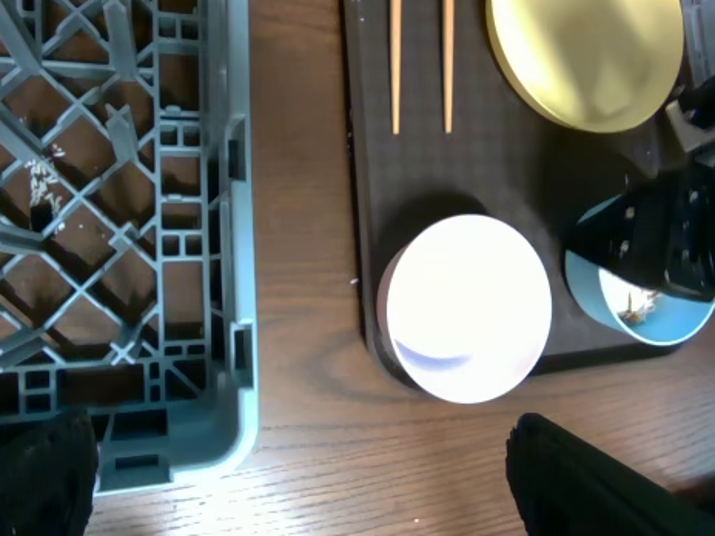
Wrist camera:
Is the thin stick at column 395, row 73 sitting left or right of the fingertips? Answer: right
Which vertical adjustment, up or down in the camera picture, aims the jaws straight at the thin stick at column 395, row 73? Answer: up
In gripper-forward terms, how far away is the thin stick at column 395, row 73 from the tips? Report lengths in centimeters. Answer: 30.7
